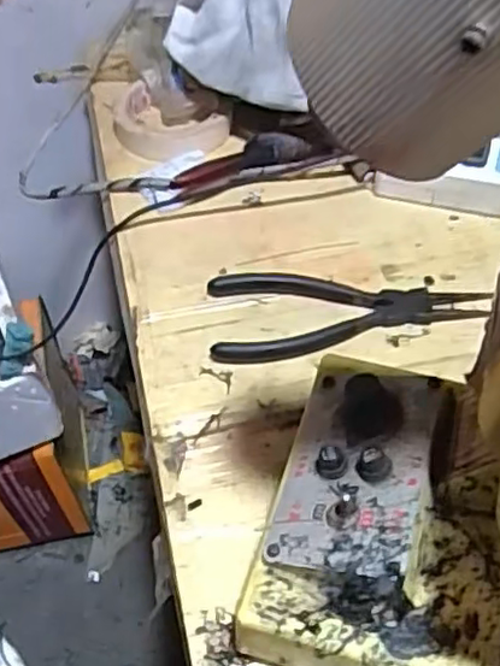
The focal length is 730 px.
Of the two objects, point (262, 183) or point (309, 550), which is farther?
point (262, 183)

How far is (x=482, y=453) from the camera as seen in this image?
0.34 m

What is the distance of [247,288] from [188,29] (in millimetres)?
241

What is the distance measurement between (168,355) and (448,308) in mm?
192

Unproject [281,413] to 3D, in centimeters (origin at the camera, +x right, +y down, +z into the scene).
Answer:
(1.9, 5.3, 46.2)

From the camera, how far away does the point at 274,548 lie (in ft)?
1.09

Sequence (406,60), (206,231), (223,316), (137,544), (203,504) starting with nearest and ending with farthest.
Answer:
(406,60)
(203,504)
(223,316)
(206,231)
(137,544)

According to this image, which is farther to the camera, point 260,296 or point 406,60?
point 260,296

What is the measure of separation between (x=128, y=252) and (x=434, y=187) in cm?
23.1

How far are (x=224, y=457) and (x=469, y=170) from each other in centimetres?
28.7

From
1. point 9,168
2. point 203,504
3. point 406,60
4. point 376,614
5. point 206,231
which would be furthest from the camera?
point 9,168

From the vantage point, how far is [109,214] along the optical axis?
62.2cm

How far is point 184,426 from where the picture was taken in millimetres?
455

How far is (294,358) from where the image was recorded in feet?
1.61

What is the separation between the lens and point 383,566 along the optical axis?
1.015ft

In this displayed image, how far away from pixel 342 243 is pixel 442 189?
0.09m

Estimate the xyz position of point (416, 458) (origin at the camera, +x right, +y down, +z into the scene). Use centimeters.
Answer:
(7.8, 6.1, 34.7)

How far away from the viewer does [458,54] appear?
0.568 feet

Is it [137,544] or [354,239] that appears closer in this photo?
[354,239]

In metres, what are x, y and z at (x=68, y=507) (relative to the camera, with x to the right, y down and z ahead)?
(-0.226, 0.218, 0.876)

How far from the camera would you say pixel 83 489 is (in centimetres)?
97.0

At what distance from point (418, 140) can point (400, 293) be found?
0.33 meters

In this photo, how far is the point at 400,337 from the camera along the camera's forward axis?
0.50 meters
